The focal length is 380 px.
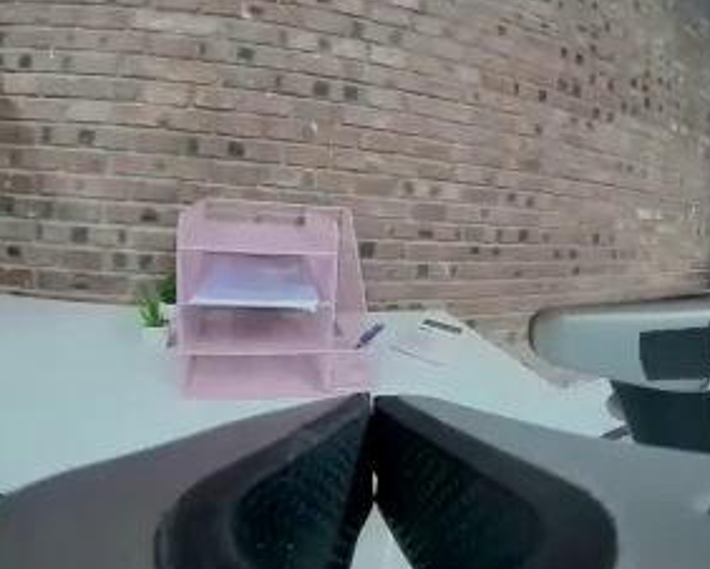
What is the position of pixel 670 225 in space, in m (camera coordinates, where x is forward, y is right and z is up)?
(1.423, 1.450, 0.215)

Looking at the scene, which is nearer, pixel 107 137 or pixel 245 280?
pixel 245 280

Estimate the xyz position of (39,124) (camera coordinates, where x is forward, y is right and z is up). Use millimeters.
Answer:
(686, -748, 341)

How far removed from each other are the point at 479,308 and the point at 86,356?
104.3cm

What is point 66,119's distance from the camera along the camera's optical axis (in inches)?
27.73

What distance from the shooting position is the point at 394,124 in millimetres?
937

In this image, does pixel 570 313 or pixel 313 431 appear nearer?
pixel 313 431

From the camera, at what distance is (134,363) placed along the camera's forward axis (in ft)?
2.09

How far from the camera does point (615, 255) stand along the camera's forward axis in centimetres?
133.2

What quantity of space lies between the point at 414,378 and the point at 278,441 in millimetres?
647

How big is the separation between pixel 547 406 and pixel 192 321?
1.972 ft

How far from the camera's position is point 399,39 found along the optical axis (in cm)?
87.2

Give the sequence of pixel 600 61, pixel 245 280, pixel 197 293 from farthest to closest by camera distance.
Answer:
pixel 600 61, pixel 245 280, pixel 197 293

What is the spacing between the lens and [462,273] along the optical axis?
112.2 centimetres

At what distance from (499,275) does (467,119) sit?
1.647ft

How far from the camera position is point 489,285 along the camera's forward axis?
45.98 inches

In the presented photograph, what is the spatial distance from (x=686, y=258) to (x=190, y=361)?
2126mm

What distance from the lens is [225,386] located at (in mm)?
608

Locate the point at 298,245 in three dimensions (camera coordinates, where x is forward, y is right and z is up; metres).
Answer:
(0.592, -0.090, 0.060)

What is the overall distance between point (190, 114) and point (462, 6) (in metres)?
0.83

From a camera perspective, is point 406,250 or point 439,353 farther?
point 406,250

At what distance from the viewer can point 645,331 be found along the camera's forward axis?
0.388ft

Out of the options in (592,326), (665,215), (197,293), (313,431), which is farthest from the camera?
(665,215)
